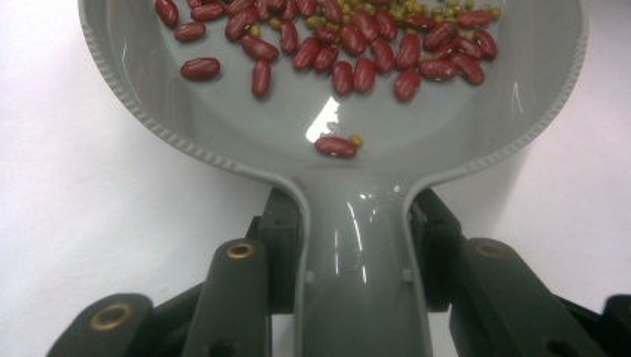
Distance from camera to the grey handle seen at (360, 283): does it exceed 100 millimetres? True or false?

False

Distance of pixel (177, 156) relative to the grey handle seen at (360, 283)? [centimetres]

10.4 centimetres or so.

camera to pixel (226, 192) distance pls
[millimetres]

About 136 millimetres.

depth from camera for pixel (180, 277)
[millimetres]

Around 119 millimetres.

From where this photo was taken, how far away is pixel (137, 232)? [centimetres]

Roughly 12.6 centimetres.

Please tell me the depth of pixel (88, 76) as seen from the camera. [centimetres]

Somewhere near 16.2 centimetres.

